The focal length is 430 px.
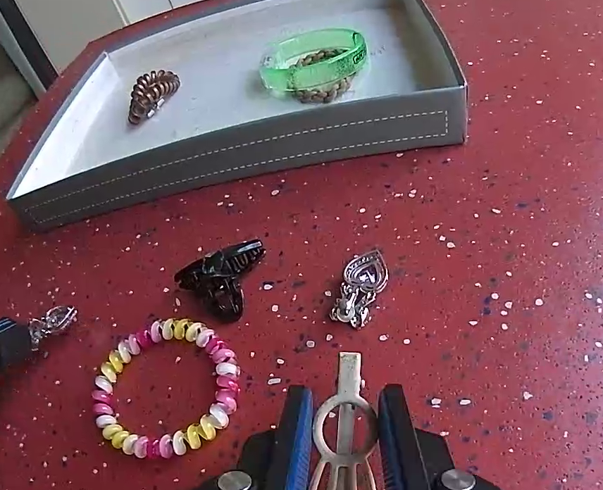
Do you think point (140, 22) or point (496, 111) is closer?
point (496, 111)

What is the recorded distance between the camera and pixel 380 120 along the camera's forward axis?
0.668 ft

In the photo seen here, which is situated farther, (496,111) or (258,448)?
(496,111)

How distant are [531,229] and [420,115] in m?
0.076

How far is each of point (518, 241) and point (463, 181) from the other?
4.3cm

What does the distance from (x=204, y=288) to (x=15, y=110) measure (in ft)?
3.809

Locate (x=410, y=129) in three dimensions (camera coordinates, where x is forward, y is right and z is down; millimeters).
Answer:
(207, 53, -58)

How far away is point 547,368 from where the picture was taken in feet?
0.442

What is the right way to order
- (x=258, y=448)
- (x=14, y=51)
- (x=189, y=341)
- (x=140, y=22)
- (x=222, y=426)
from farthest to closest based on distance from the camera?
1. (x=14, y=51)
2. (x=140, y=22)
3. (x=189, y=341)
4. (x=222, y=426)
5. (x=258, y=448)

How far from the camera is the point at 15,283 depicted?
0.815 ft

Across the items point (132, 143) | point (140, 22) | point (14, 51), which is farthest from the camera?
point (14, 51)

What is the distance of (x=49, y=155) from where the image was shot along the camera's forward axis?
291mm

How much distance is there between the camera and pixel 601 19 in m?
0.279

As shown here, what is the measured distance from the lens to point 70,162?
0.312 metres

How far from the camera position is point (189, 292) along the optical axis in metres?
0.200

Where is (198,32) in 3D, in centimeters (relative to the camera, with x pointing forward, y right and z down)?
(36.3, -9.9, -19.9)

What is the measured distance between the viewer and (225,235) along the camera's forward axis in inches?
8.48

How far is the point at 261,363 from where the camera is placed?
167mm

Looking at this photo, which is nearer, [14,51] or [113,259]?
[113,259]

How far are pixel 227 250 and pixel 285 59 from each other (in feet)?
0.595

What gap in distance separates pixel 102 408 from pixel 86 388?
0.94 inches

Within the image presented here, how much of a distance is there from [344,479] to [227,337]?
0.283 ft

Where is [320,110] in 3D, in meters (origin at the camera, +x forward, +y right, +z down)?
(0.200, 0.008, -0.064)
